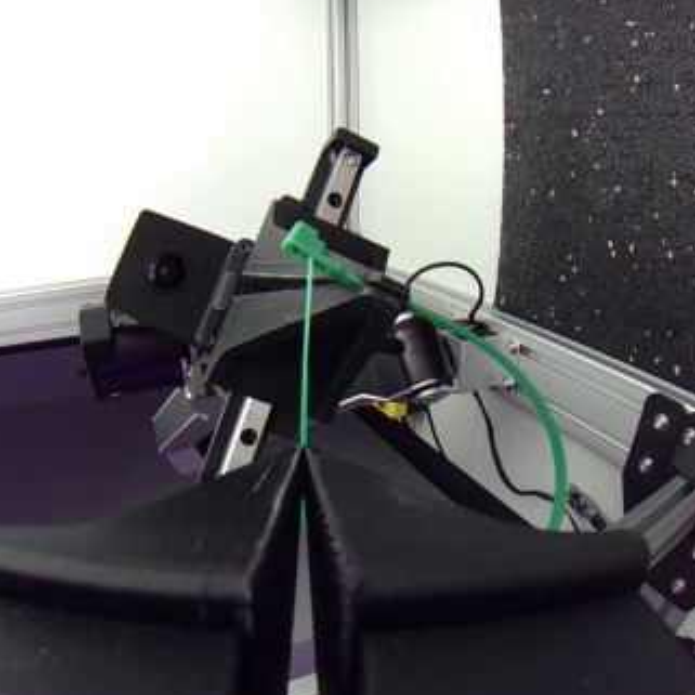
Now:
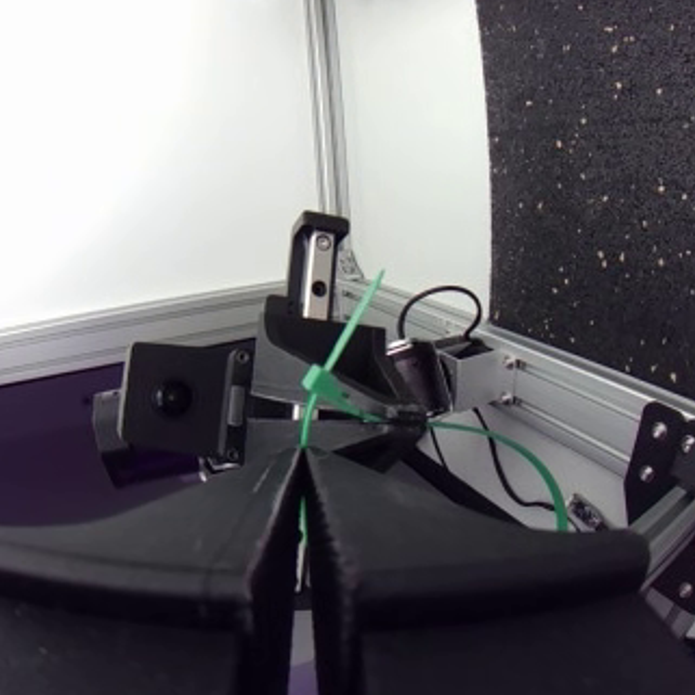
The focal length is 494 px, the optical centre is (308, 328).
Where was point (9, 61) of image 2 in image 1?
[27, 24]
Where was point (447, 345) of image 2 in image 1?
[450, 327]
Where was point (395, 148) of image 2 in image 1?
[409, 130]
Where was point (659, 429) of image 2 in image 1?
[660, 421]
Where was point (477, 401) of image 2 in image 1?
[477, 385]
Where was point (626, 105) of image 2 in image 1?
[644, 98]
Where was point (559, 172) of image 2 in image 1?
[573, 160]
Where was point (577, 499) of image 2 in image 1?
[573, 489]
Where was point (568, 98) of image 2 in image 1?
[586, 89]
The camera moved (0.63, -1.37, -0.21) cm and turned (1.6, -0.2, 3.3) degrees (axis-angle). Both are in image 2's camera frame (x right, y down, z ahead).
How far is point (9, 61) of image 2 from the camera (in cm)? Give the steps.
Match in image 1: (27, 24)
Lens distortion: too large to triangulate
Estimated depth ≈ 56.8 cm
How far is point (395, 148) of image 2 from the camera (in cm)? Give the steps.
Match in image 1: (409, 130)
Lens distortion: too large to triangulate
Estimated depth ≈ 64.2 cm
